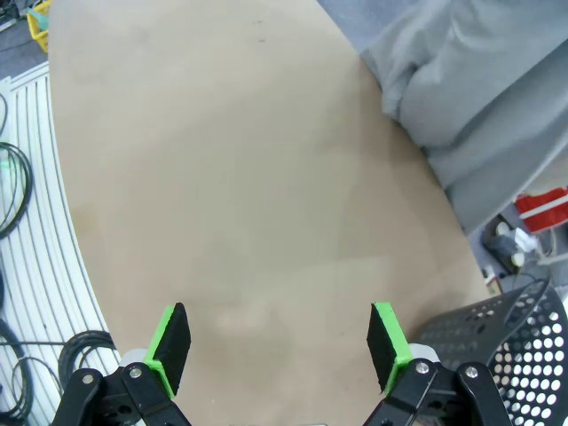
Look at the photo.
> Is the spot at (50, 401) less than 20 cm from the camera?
No.
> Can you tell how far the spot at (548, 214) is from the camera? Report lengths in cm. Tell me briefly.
It's about 163.0 cm away.
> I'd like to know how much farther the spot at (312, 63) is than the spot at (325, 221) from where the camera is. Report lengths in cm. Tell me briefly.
7.6 cm more distance.
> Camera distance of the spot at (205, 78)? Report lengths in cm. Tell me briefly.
49.8 cm or so.
